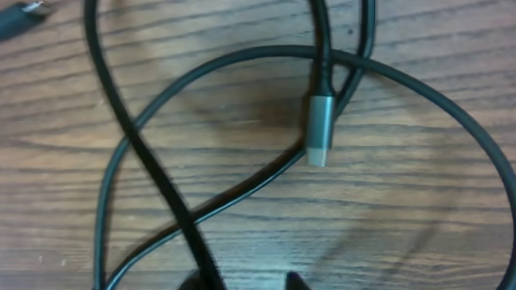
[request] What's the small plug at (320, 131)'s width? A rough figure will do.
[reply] 1 centimeter
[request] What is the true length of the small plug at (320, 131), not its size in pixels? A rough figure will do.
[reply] 3 centimeters
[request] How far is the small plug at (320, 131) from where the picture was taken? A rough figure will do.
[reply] 13 centimeters
